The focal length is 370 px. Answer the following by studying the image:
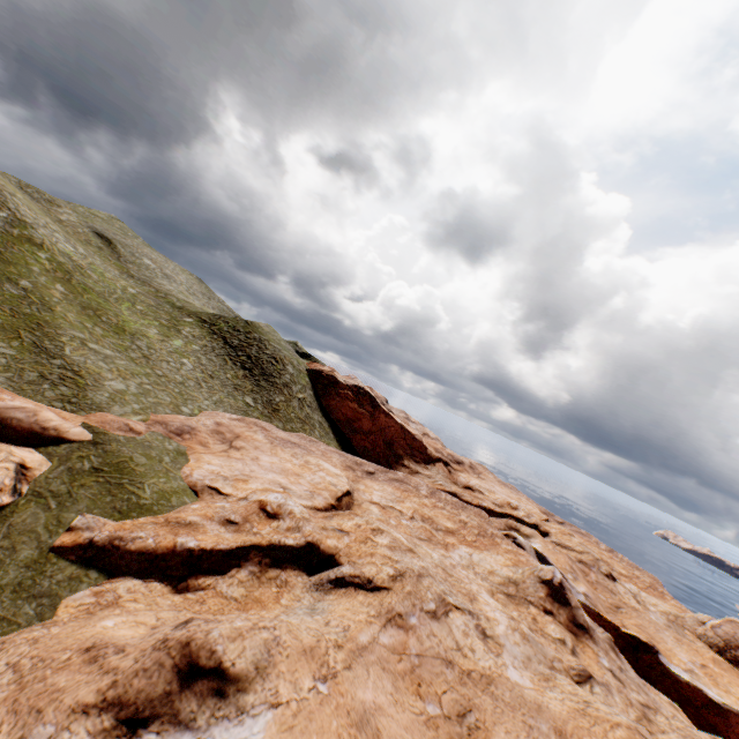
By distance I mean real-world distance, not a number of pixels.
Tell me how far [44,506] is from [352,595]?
15.2 m

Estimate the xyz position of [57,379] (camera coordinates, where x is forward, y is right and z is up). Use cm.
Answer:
(2395, -2025, -64)

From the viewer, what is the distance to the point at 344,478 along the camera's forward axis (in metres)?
34.4

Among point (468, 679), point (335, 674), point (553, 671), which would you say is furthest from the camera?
point (553, 671)

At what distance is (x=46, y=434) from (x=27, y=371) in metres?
6.30

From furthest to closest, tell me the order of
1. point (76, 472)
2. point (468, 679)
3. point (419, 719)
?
point (76, 472) → point (468, 679) → point (419, 719)

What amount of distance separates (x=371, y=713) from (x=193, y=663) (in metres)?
6.23

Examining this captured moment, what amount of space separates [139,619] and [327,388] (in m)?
42.6

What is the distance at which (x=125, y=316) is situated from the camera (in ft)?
124

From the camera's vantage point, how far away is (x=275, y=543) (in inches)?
777

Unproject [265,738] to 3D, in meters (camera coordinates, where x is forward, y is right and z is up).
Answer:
(10.17, -2.88, -10.16)

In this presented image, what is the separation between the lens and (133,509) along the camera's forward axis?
63.3 ft

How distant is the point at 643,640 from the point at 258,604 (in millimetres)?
36429

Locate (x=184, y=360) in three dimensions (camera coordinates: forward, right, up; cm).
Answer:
(3859, -1936, 90)

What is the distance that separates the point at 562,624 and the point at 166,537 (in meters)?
28.3

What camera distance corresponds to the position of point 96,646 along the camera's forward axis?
12.0 metres

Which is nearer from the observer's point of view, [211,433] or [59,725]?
[59,725]

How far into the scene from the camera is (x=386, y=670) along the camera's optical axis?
1506 cm

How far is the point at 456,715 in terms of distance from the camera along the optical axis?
50.5 ft

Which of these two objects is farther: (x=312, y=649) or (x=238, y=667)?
(x=312, y=649)

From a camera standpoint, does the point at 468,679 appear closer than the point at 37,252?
Yes

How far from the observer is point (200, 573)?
17.5 metres

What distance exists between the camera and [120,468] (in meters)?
20.9
